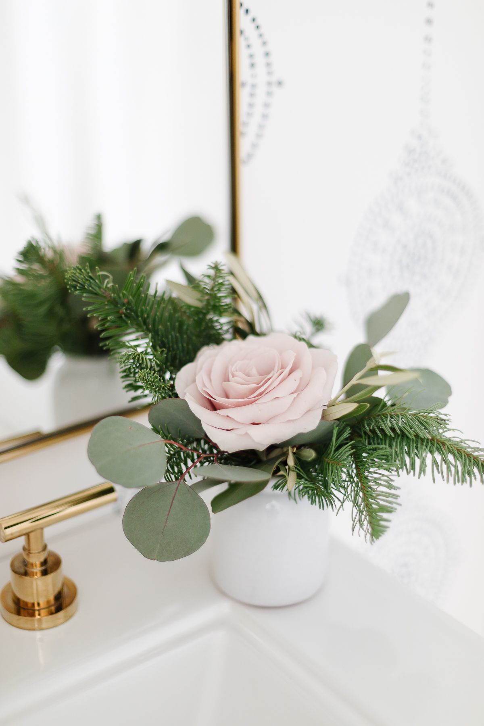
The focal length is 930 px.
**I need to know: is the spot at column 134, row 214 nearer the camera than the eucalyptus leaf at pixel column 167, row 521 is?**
no

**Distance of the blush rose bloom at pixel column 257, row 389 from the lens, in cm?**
Somewhere near 61.0 centimetres.

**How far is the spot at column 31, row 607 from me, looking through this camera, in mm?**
Approximately 680 millimetres.

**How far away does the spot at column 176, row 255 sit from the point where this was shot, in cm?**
78.4 centimetres, roughly.

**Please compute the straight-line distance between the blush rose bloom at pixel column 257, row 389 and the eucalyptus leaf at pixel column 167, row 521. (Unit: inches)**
About 4.1 inches.

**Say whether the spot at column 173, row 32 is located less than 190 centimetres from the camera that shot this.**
yes

